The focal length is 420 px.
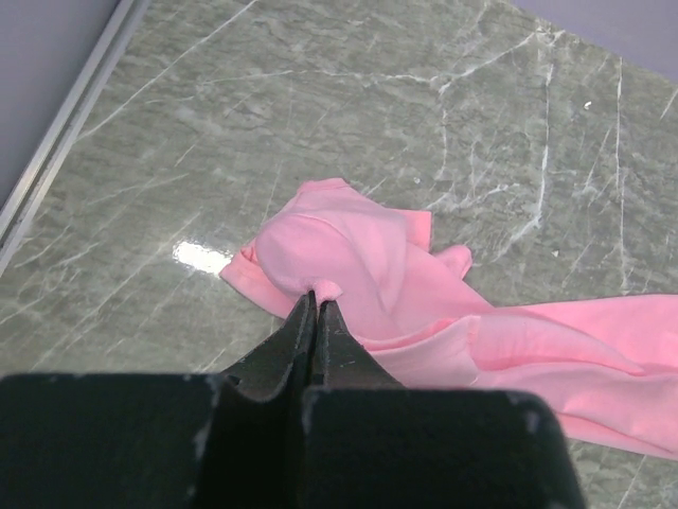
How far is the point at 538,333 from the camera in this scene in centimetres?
39.0

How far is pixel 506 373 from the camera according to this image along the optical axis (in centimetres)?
37.6

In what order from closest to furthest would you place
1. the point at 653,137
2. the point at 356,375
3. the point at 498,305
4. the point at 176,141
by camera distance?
1. the point at 356,375
2. the point at 176,141
3. the point at 498,305
4. the point at 653,137

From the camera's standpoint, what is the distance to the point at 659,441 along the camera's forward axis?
425mm

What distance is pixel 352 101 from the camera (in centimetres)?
44.6

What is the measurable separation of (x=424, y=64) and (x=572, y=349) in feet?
1.126

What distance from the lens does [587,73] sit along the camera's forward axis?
0.515 m

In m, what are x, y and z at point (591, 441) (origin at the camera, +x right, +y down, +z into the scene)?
(0.264, 0.191, 0.426)

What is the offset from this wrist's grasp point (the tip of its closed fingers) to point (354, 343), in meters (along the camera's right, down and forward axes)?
(0.010, 0.003, -0.049)

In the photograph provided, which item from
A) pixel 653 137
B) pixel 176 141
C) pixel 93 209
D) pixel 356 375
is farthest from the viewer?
pixel 653 137

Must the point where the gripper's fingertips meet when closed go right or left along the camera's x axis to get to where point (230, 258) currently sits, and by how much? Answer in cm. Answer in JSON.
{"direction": "left", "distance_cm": 9.5}

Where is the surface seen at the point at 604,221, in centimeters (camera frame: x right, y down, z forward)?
(31.3, -4.2, 48.1)

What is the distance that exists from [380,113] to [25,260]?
36.9 cm

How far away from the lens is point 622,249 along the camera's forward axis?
1.572ft

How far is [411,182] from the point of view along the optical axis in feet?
1.451

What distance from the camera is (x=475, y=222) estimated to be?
0.449 meters

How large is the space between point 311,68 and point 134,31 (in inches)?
7.18

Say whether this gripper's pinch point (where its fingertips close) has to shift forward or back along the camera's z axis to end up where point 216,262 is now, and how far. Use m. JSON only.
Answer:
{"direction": "forward", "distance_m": 0.241}

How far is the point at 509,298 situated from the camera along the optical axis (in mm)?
441

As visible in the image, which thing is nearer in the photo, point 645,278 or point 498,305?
point 498,305

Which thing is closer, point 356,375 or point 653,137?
point 356,375

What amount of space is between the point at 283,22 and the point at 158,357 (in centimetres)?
36.7

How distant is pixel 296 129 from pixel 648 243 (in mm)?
433

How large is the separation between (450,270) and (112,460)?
0.403m

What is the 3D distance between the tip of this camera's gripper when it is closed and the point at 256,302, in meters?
0.250

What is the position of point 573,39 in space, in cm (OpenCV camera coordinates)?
(30.0, -27.6, 52.0)

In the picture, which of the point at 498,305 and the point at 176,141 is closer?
the point at 176,141
